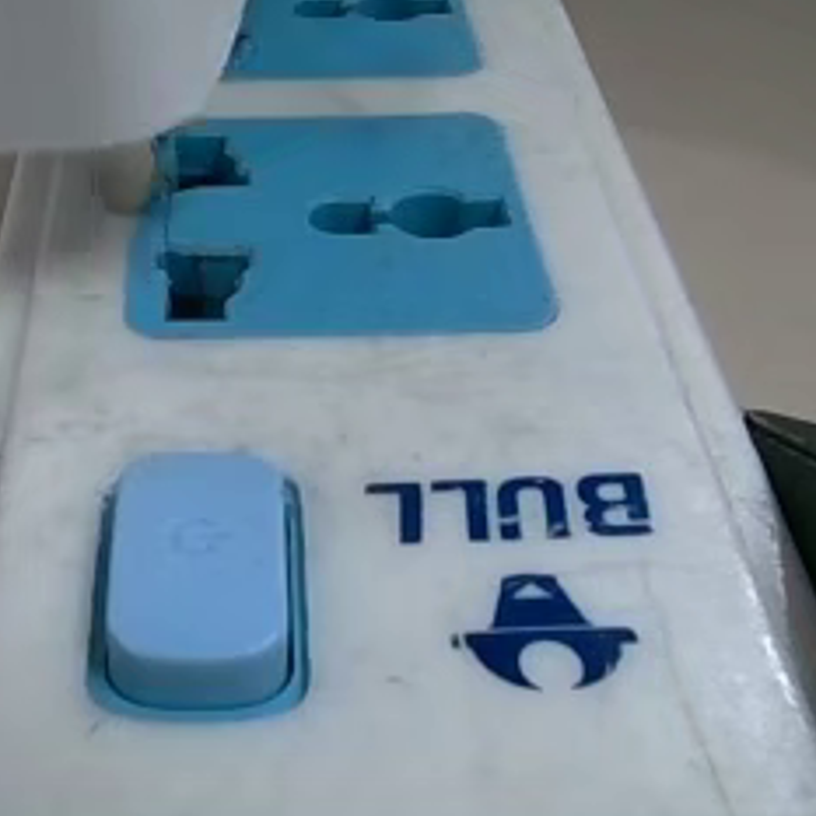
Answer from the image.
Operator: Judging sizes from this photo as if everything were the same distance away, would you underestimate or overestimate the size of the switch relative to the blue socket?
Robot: Overestimate.
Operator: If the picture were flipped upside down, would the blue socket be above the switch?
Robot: No.
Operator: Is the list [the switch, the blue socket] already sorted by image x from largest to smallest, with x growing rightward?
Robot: No.
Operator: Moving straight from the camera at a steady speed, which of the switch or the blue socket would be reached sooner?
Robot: The switch.
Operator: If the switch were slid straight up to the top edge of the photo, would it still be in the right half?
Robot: No.
